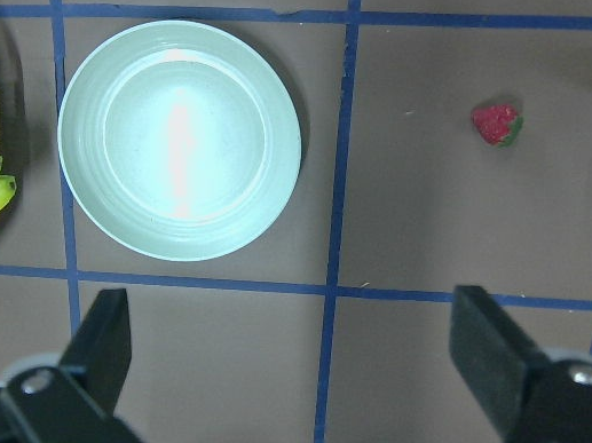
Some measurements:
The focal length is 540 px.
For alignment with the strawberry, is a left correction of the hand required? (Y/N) N
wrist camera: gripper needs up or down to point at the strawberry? up
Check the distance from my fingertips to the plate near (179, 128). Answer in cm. approximately 30.3 centimeters
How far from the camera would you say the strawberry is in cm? approximately 40.6 centimeters
